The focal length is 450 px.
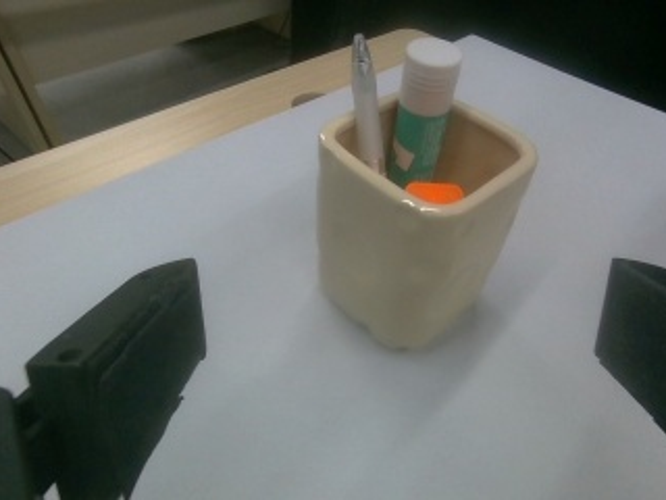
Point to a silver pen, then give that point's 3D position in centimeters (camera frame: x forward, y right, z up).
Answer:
[365,98], at (20.6, 1.5, 6.9)

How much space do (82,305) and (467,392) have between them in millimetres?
222

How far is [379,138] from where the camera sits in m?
0.219

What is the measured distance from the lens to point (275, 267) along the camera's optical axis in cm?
29.1

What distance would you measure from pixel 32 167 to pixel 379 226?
33.6cm

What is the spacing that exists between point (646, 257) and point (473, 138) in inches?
7.21

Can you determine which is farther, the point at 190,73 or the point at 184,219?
the point at 190,73

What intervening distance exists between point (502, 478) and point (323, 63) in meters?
0.475

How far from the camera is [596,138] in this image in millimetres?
411

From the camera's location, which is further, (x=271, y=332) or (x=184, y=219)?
(x=184, y=219)

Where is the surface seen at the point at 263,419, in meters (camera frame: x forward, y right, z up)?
(0.224, -0.034, -0.084)

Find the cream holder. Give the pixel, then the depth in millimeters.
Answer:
(417, 232), 176 millimeters

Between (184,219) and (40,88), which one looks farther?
(40,88)

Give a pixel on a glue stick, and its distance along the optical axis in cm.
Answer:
(423, 109), 20.6 cm

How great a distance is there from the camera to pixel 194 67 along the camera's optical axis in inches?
74.96

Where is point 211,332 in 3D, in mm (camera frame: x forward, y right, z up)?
(257, -68, -46)

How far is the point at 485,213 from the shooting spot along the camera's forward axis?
0.185m

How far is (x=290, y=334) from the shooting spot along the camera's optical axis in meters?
0.258

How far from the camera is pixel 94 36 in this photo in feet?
4.382

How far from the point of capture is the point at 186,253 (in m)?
0.296
